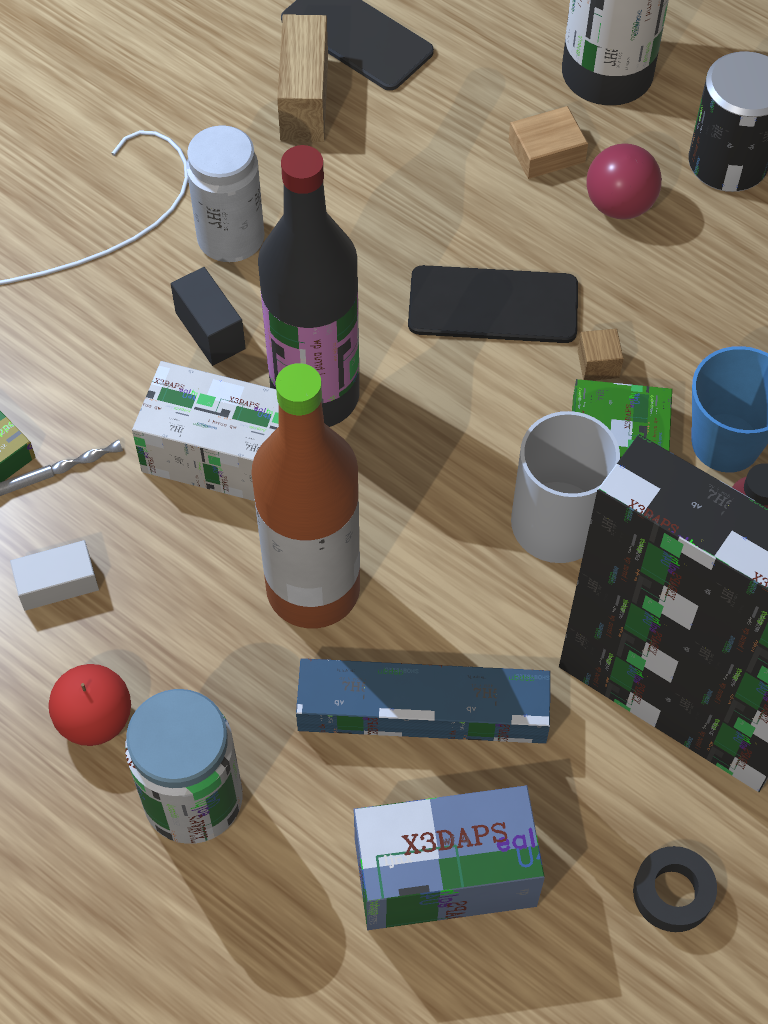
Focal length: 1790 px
The range from the camera to point column 323, row 526 is one hundred twenty-eight centimetres.
Between the phone at column 368, row 40 and point column 557, row 477, the one that comes first in depth is point column 557, row 477.
The estimated depth of point column 493, row 901 from the camera is one hundred twenty-nine centimetres.
